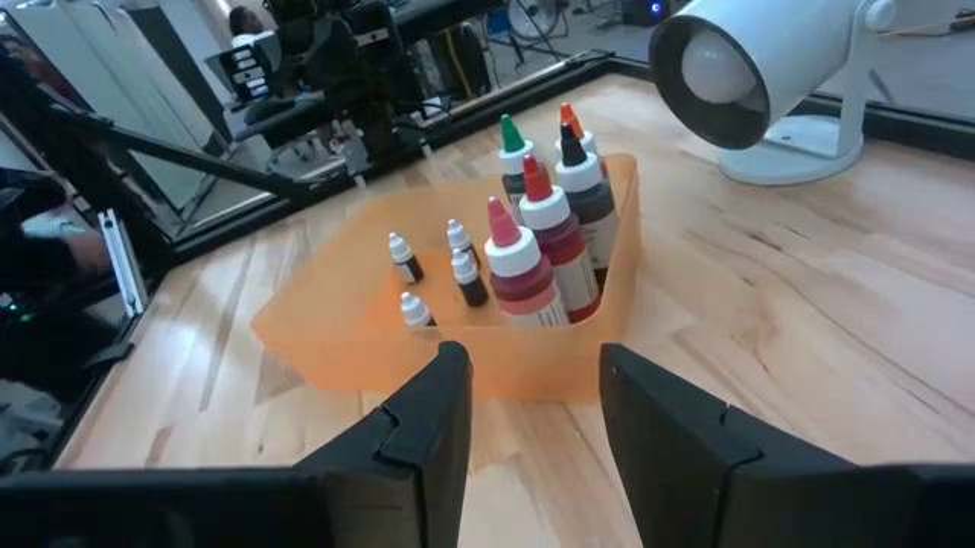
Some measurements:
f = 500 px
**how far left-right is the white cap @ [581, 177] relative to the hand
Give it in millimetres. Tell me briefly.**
For the white cap @ [581, 177]: 45mm to the right.

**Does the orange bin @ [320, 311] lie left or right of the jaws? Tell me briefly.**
Left!

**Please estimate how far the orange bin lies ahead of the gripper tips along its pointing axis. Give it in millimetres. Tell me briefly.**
Roughly 263mm ahead of the tips.

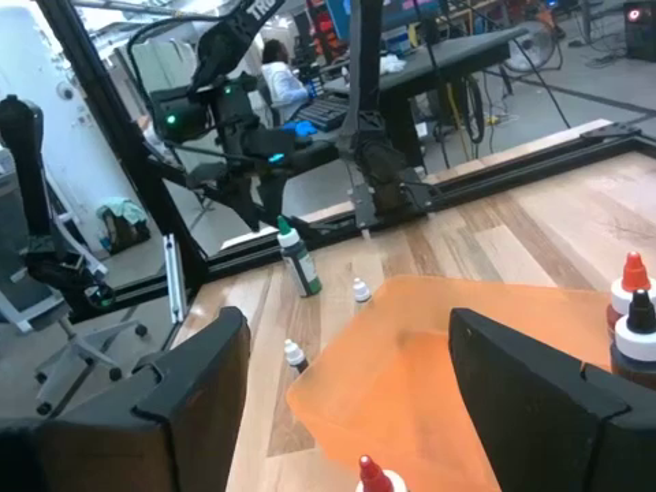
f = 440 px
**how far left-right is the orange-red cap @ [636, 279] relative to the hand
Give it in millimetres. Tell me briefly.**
For the orange-red cap @ [636, 279]: 195mm to the right.

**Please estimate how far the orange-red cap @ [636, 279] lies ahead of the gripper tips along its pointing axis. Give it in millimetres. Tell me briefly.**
Roughly 155mm ahead of the tips.

